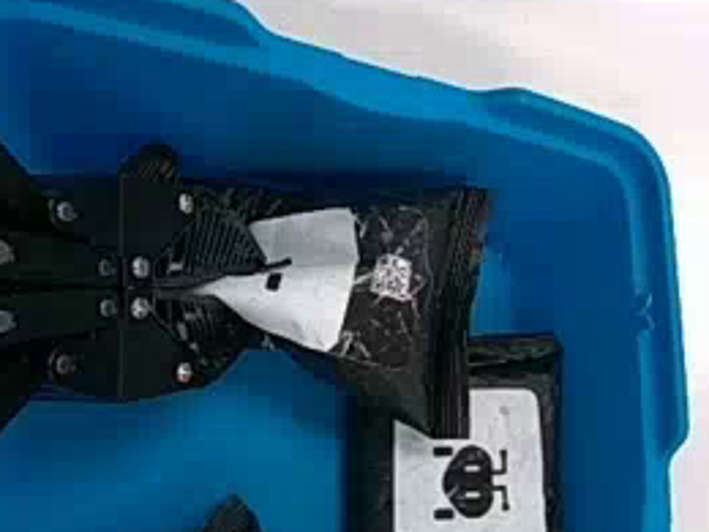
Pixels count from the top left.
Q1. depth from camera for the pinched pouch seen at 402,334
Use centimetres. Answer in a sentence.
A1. The pinched pouch seen at 402,334 appears at a camera distance of 20 centimetres.

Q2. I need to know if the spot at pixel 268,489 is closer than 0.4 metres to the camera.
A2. yes

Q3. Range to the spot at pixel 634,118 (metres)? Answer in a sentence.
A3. The depth of the spot at pixel 634,118 is 0.31 metres.

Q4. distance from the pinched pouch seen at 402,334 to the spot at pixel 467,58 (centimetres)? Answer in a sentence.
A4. The distance separating the pinched pouch seen at 402,334 and the spot at pixel 467,58 is roughly 15 centimetres.

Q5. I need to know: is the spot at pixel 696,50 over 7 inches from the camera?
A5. yes

